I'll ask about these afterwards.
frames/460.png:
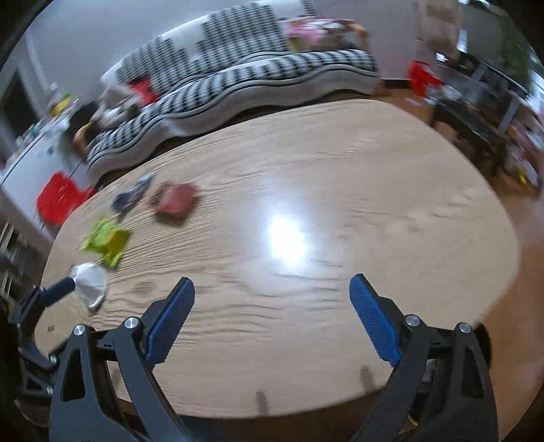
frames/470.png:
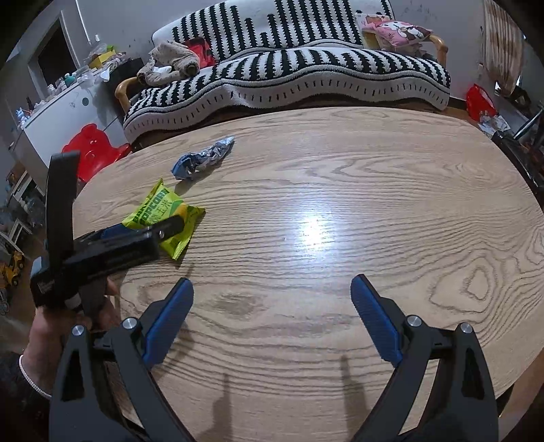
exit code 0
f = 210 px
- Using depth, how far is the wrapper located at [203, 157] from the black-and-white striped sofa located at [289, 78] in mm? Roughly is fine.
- Roughly 602 mm
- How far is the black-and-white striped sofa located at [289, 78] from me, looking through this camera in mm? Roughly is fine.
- Roughly 656 mm
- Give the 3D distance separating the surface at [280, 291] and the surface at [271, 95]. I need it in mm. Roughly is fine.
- Roughly 770 mm
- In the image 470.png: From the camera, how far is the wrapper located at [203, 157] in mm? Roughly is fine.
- Roughly 294 mm
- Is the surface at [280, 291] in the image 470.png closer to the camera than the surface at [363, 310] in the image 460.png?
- No
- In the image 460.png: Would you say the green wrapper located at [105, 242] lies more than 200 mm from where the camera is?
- Yes
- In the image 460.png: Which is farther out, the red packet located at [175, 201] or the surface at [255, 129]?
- The surface at [255, 129]
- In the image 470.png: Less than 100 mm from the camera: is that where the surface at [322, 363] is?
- No
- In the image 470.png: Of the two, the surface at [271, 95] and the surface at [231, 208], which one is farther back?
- The surface at [271, 95]
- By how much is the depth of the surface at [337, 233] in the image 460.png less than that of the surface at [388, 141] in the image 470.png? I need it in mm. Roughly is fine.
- 52 mm
